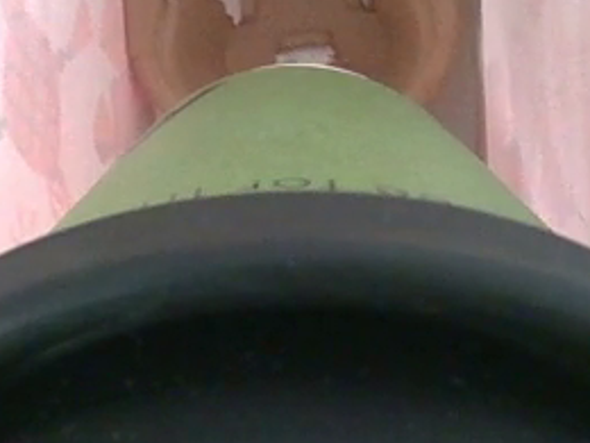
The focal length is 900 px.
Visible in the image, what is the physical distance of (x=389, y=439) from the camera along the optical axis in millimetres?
50

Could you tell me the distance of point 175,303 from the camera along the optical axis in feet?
0.174

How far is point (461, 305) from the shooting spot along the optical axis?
5.3 centimetres

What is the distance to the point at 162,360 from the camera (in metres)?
0.056

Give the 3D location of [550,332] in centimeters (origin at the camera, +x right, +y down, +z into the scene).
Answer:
(1.6, 0.7, 5.5)

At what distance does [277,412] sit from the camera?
52 mm

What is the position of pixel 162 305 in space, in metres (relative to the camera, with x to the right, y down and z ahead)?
(-0.008, 0.005, 0.053)

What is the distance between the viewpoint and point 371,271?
0.052 metres

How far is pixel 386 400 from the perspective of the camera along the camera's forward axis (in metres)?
0.053

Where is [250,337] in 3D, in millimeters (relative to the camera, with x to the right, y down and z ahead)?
(-3, 7, 56)

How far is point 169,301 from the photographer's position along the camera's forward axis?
5.3 cm

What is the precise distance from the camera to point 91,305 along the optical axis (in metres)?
0.053
